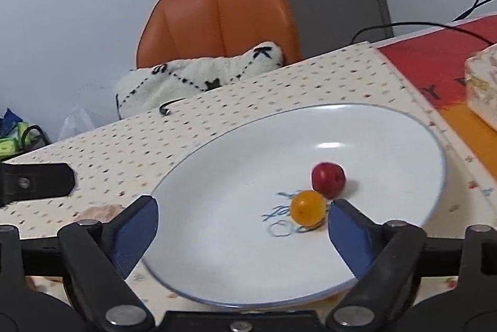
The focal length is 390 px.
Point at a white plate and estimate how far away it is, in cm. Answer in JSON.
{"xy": [230, 184], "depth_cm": 31.8}
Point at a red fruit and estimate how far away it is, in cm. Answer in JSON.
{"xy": [328, 179], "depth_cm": 26.0}
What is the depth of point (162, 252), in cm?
23.6
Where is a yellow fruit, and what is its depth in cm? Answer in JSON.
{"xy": [307, 207], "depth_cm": 24.5}
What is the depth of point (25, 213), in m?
0.418
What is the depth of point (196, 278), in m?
0.222
